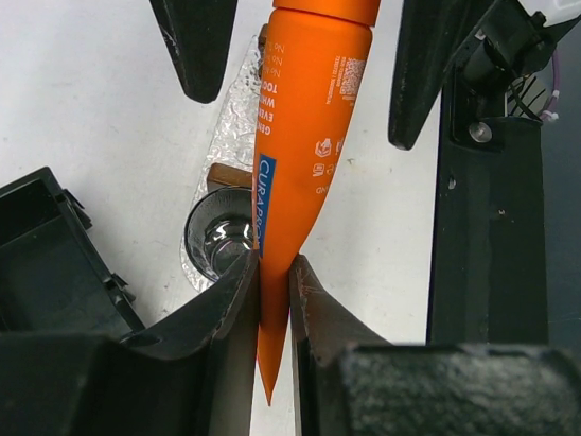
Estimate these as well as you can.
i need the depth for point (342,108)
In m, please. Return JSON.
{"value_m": 0.116}
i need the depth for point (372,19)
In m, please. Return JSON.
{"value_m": 0.109}
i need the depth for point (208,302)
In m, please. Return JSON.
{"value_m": 0.096}
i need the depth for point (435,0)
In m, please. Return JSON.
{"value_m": 0.089}
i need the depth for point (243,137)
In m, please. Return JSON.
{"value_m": 0.478}
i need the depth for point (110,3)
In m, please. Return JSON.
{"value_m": 0.516}
